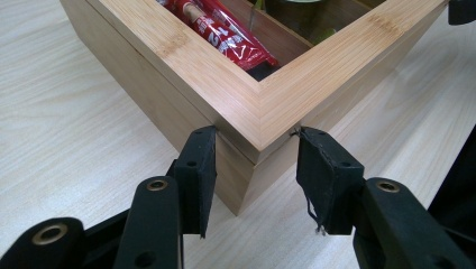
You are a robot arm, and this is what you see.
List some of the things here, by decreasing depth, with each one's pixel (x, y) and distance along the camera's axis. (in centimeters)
1. green object: [327, 33], 18.4 cm
2. red snack packet: [245, 54], 13.0 cm
3. wooden box: [179, 80], 10.5 cm

